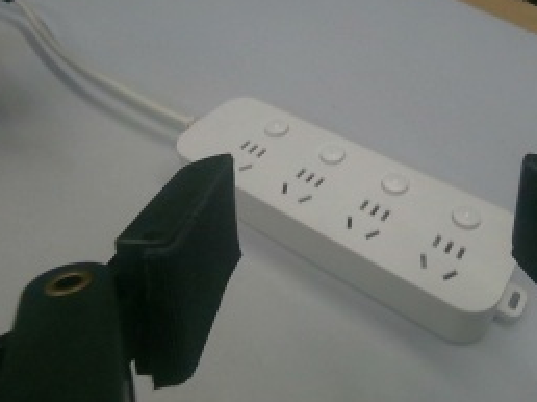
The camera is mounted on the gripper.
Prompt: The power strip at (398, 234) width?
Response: Best guess: 73 millimeters.

